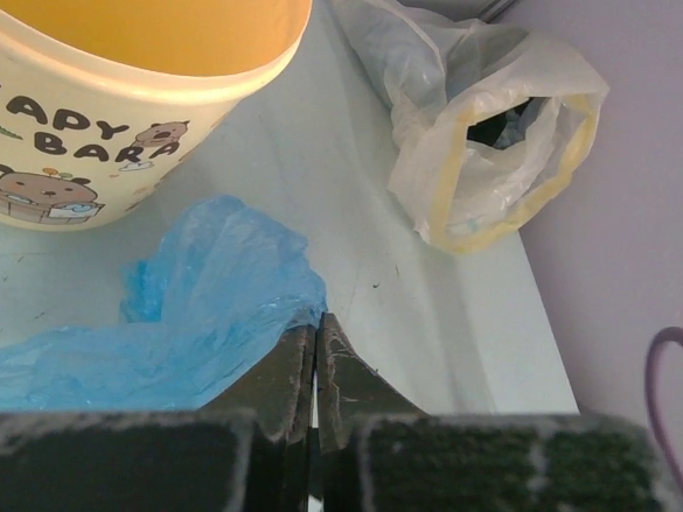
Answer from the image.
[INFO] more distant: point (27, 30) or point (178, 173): Point (178, 173)
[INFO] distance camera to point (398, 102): 683 millimetres
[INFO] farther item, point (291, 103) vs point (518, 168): Point (518, 168)
